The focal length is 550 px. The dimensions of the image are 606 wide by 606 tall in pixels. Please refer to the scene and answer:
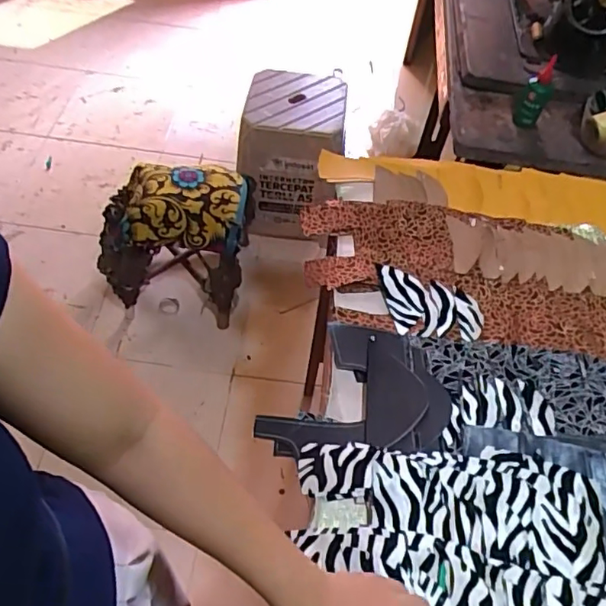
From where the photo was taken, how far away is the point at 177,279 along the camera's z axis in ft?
5.304

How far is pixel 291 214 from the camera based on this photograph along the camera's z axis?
1687mm

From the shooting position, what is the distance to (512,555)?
1.759ft

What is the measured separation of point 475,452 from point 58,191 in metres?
1.760

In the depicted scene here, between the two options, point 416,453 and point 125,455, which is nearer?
point 125,455

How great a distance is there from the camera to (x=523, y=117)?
974 mm

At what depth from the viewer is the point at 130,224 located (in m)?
1.331

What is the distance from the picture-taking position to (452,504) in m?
0.554

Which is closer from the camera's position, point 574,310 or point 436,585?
point 436,585

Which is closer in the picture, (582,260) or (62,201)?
(582,260)

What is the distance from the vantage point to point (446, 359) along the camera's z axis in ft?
2.183

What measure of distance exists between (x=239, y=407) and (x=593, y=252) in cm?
97.3

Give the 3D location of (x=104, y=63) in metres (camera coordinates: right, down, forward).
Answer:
(-0.882, -1.062, 2.448)

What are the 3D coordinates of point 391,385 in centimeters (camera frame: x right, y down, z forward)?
(10.4, 9.6, 64.3)

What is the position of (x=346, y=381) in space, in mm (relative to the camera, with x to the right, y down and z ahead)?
(51, 94, 654)

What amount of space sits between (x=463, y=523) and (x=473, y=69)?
870 mm

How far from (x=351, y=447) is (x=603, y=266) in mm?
461

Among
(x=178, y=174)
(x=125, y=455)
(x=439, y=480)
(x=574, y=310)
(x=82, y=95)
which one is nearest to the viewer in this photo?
(x=125, y=455)

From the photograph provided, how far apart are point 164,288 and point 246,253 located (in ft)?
0.977

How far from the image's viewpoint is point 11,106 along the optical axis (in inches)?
87.02

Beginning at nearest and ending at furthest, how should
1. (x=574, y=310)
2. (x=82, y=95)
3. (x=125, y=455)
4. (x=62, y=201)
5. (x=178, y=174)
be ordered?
(x=125, y=455)
(x=574, y=310)
(x=178, y=174)
(x=62, y=201)
(x=82, y=95)

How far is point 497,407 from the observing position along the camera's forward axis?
2.070ft

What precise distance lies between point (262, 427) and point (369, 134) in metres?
1.690
